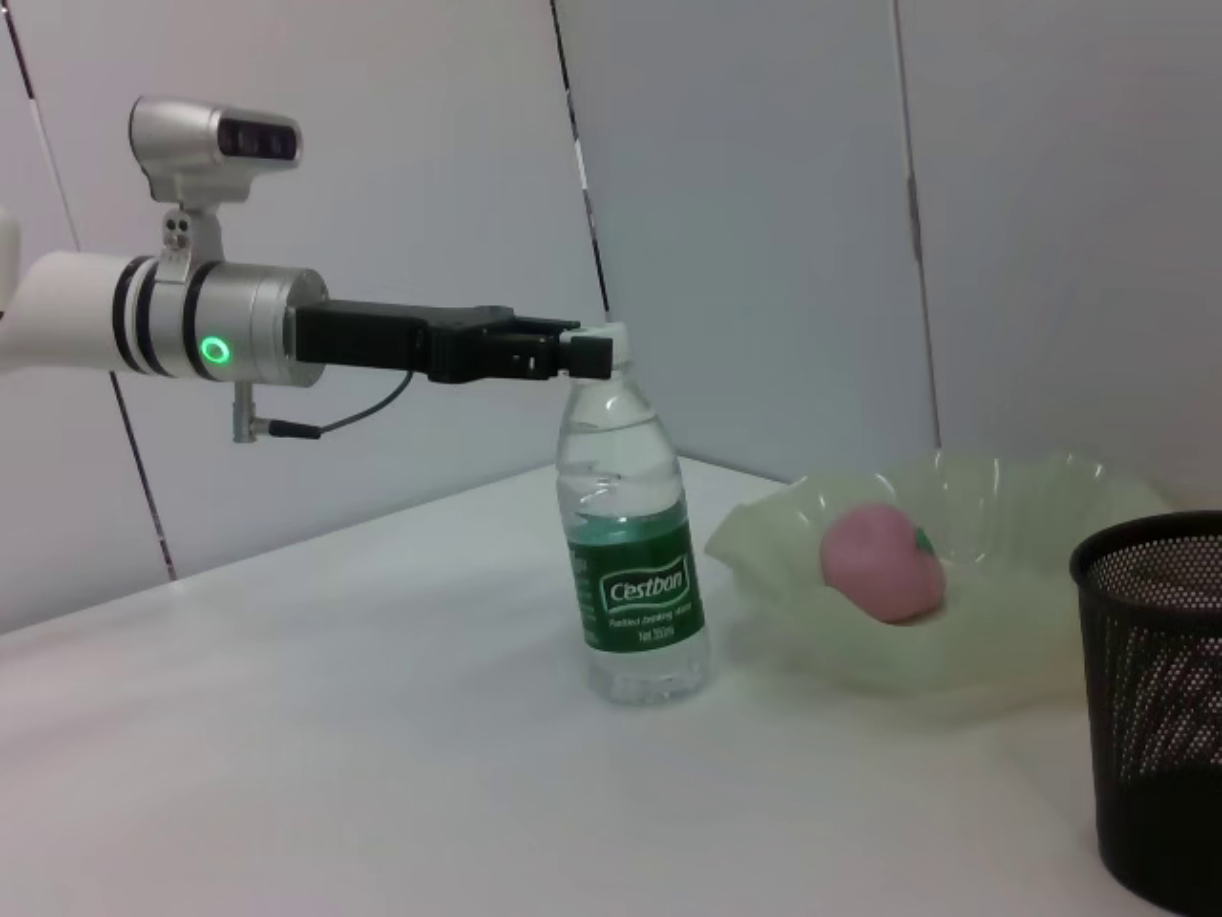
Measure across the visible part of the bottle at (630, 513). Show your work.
True span ≈ 5.7 cm
Edge pixels: (564, 525), (685, 504)
Span in the image = √((685 - 564)² + (525 - 504)²) = 123 px
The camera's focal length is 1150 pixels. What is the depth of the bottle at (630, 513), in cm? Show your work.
Distance from the camera = focal length × true span / span in the image = 1150 × 5.7 / 123 = 53.3 cm
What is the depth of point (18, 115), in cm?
78.4
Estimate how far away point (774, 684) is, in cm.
55.3
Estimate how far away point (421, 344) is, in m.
0.523
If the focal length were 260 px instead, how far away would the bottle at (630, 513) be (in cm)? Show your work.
Distance from the camera = focal length × true span / span in the image = 260 × 5.7 / 123 = 12.0 cm
